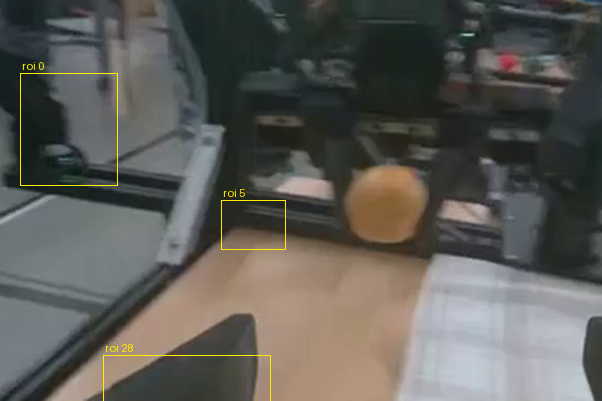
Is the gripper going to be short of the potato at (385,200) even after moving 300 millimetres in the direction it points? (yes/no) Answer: No.
